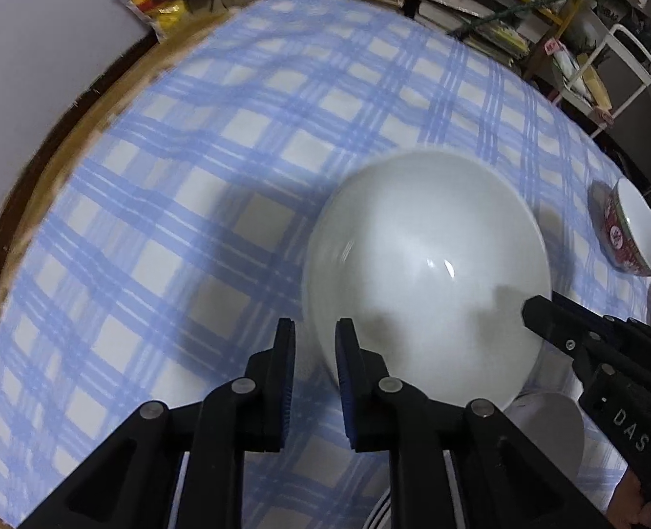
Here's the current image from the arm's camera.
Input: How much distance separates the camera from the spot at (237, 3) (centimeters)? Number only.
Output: 64.1
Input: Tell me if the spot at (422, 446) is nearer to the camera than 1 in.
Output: no
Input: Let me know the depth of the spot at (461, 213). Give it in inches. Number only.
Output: 5.9
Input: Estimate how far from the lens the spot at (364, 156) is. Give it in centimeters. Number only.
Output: 19.8
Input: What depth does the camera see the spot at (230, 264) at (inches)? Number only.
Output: 6.8
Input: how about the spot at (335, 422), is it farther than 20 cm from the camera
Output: no
